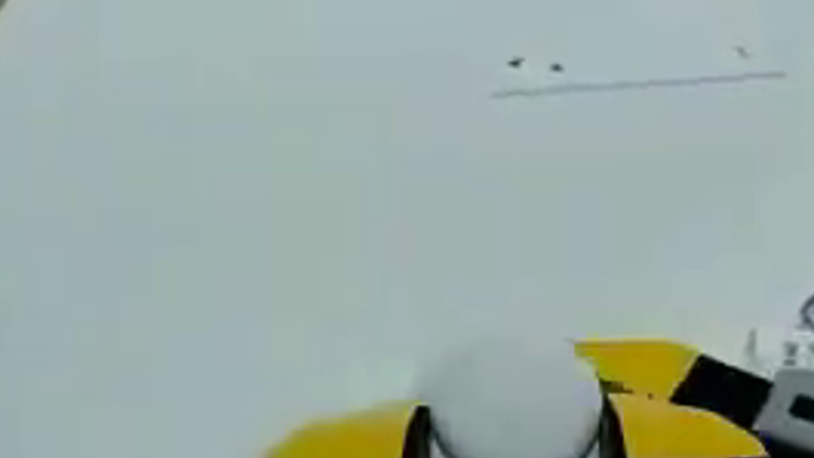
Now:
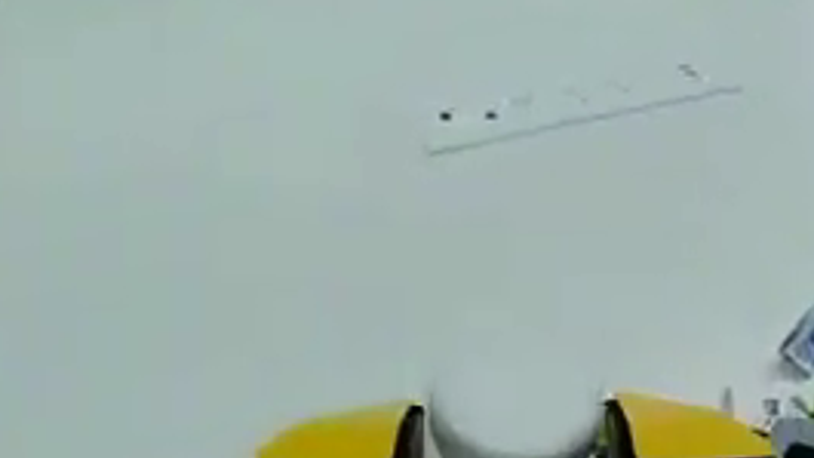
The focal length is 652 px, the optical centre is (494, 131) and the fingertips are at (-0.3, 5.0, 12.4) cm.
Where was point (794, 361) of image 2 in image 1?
[812, 321]
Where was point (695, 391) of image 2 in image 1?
[722, 333]
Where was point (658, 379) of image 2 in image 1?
[683, 321]
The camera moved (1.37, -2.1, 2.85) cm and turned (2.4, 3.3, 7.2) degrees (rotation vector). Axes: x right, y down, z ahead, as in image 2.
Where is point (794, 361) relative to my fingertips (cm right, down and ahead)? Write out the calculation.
Match in image 1: (812, 321)
Lens distortion: too large to triangulate
Estimated depth ≈ 30.6 cm
Right of the camera ≈ 16.0 cm
Down from the camera ≈ 12.2 cm
Offset = (right, down, depth) - fingertips = (16.0, 12.2, 30.6) - (-0.3, 5.0, 12.4) = (16.3, 7.2, 18.2) cm
Would closing now pinch that exact spot? no
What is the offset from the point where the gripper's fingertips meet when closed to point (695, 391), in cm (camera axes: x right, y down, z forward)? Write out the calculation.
Match in image 1: (722, 333)
Lens distortion: too large to triangulate
Estimated depth ≈ 30.4 cm
Right of the camera ≈ 10.3 cm
Down from the camera ≈ 13.3 cm
Offset = (right, down, depth) - fingertips = (10.3, 13.3, 30.4) - (-0.3, 5.0, 12.4) = (10.6, 8.3, 18.0) cm
Would closing now pinch that exact spot? no
